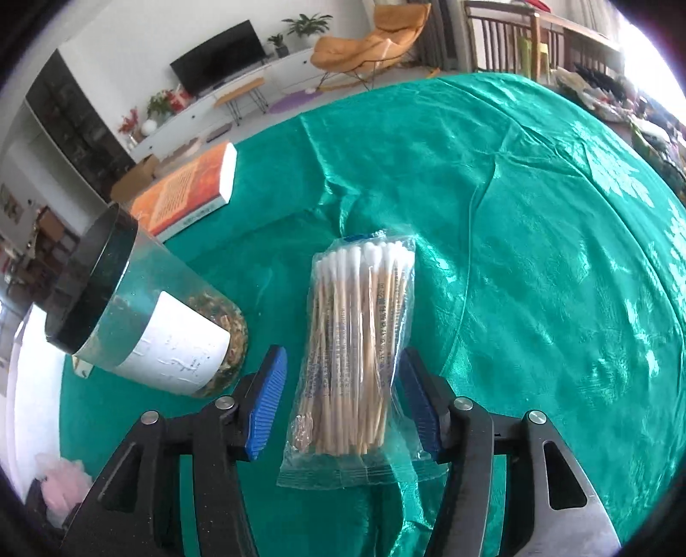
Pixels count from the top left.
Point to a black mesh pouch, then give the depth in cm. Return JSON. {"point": null, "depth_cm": null}
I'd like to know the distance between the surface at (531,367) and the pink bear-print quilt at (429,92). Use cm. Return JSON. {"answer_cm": null}
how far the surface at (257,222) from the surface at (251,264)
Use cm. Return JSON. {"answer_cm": 5.0}
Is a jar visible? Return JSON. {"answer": true}
